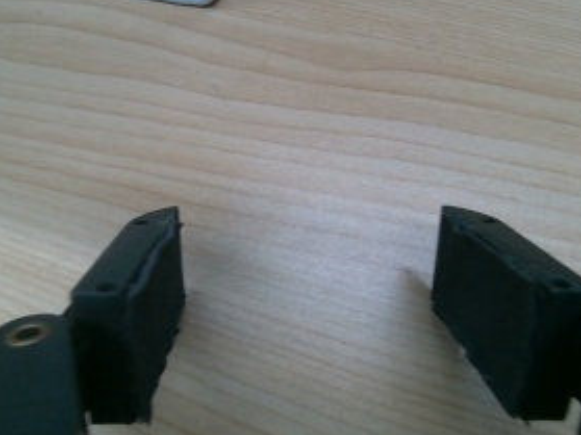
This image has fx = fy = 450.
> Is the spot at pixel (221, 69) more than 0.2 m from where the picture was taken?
No
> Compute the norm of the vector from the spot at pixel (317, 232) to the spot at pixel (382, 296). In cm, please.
2.3
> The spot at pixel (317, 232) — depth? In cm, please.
11.8
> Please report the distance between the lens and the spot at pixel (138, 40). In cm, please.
15.2
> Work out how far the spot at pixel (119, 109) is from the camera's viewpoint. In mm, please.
136
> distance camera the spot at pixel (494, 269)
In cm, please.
7.4
